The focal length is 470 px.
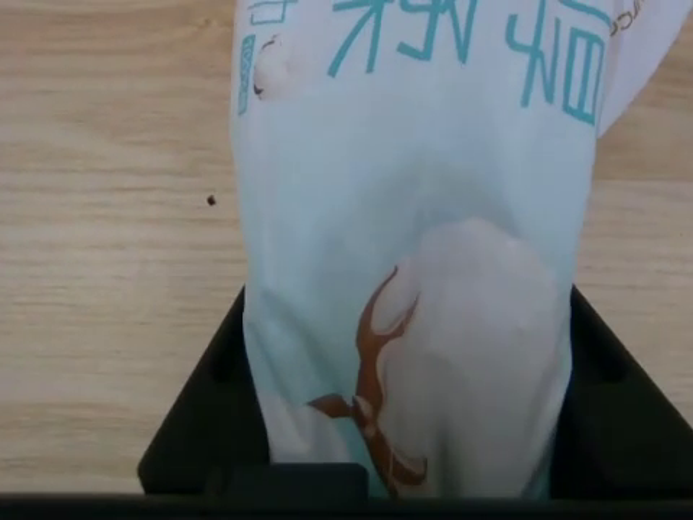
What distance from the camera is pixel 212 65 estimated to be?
0.177 m

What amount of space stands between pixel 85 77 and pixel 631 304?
20.7cm

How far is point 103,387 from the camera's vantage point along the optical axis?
0.516 feet

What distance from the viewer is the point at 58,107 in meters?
0.178

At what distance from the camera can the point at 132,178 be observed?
17.0 centimetres

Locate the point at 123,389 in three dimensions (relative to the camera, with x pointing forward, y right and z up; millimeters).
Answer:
(157, -72, -42)

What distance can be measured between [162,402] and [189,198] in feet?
0.223

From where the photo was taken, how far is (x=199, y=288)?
16.1 centimetres

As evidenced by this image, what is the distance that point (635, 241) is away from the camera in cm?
15.3

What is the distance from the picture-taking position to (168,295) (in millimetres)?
161

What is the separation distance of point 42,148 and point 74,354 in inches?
2.97

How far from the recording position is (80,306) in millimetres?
163

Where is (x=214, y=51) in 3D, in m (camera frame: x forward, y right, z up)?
(0.178, -0.048, 0.077)

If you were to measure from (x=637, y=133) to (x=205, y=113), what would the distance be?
0.498 feet
